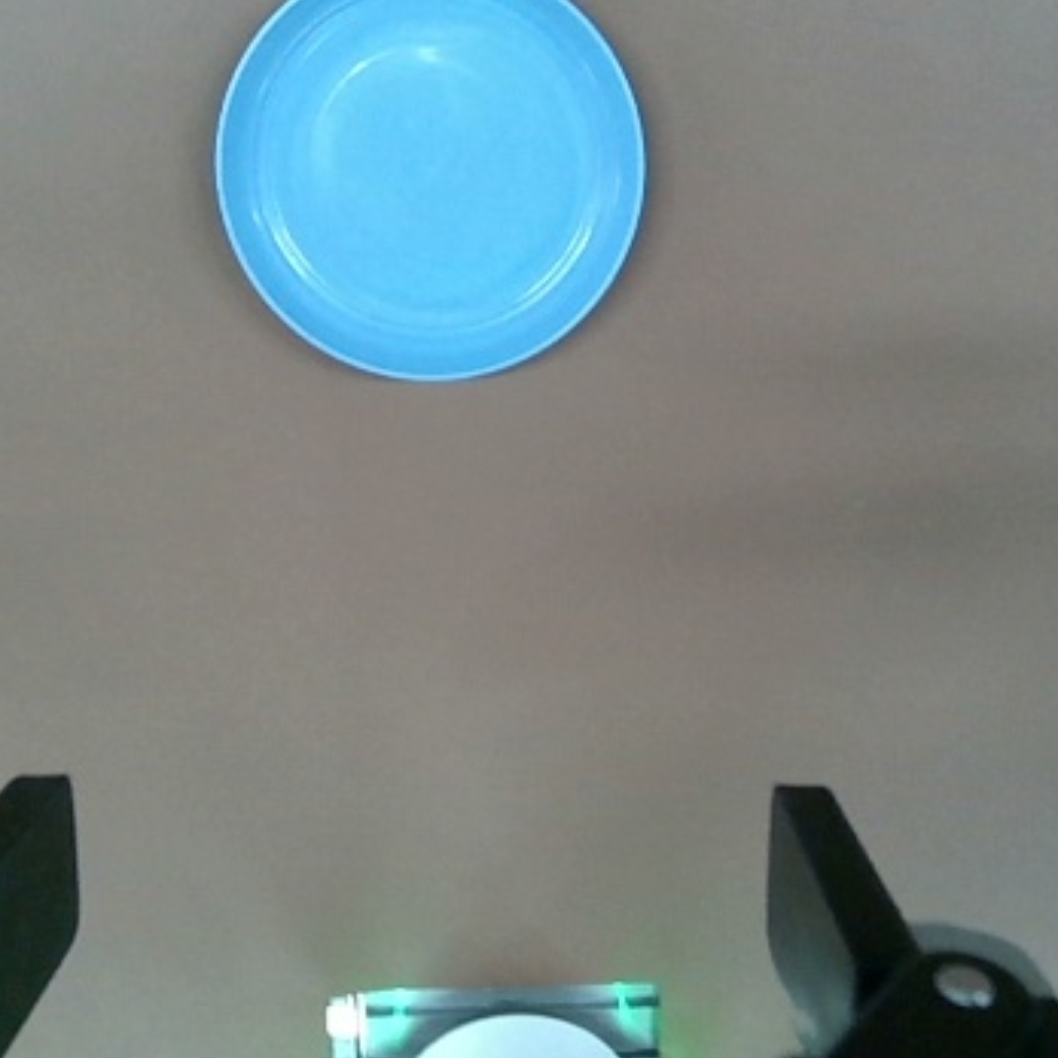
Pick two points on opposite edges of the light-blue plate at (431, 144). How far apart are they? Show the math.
True span ≈ 19.8 cm
Edges: (218, 164), (641, 164)
Span in pixels = 641 - 218 = 423 px
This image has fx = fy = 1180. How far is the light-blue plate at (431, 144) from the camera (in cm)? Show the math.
Depth = focal length · true span / span in pixels = 1180 · 19.8 / 423 = 55.2 cm
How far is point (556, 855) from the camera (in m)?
0.663
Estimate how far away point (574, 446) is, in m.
0.607
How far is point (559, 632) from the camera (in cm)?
63.2
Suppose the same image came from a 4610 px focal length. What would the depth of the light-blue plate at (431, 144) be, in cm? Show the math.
Depth = focal length · true span / span in pixels = 4610 · 19.8 / 423 = 215.8 cm
